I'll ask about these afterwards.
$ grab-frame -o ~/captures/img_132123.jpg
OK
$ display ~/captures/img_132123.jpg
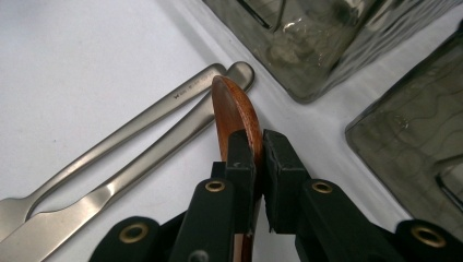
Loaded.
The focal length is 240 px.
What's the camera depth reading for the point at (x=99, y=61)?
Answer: 157 mm.
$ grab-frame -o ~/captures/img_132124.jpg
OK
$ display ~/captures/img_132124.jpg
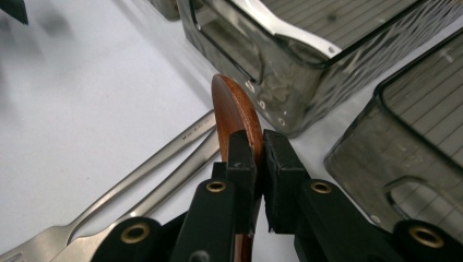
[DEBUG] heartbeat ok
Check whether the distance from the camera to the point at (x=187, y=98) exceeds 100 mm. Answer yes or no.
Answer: Yes.
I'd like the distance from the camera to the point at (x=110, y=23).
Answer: 254 mm.
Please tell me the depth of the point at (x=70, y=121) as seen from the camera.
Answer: 194 mm.
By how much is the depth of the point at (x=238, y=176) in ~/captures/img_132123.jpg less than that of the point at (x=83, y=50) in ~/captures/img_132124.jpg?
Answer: 164 mm.
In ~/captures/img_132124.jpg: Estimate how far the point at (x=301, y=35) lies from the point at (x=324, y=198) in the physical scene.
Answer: 178 mm.
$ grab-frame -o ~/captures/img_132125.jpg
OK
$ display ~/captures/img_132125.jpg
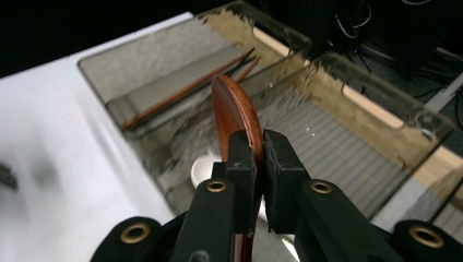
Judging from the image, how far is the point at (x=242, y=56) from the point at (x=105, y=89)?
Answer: 223 mm.
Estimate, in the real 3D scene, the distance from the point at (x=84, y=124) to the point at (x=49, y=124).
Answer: 50 mm.
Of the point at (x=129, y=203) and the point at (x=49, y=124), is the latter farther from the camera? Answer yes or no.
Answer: Yes.
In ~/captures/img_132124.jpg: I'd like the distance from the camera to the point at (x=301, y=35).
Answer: 205 mm.
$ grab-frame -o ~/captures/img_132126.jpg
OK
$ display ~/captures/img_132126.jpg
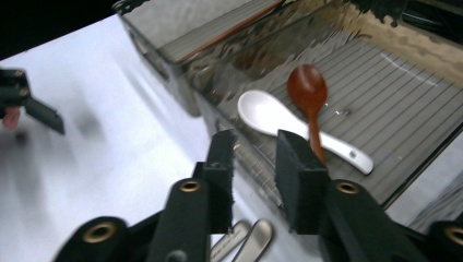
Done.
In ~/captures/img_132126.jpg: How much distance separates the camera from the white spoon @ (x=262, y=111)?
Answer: 238 mm.
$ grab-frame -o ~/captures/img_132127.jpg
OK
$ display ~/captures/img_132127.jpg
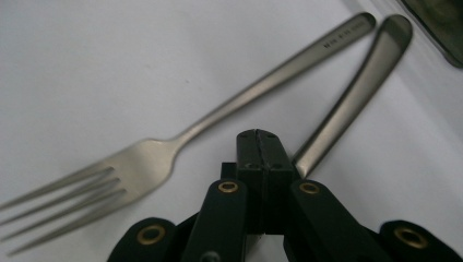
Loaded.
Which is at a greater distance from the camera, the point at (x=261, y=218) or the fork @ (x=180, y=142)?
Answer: The fork @ (x=180, y=142).
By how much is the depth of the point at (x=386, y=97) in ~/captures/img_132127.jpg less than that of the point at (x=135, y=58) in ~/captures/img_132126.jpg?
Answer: 223 mm.
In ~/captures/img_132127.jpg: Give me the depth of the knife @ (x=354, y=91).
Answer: 121 mm.
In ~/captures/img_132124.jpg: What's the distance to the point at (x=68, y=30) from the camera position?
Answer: 252 mm.
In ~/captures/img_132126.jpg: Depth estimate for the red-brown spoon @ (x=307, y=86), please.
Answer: 250 mm.
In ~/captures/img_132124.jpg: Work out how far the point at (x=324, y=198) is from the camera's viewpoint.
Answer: 63 mm.
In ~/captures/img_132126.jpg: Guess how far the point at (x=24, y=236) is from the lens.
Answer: 211 mm.
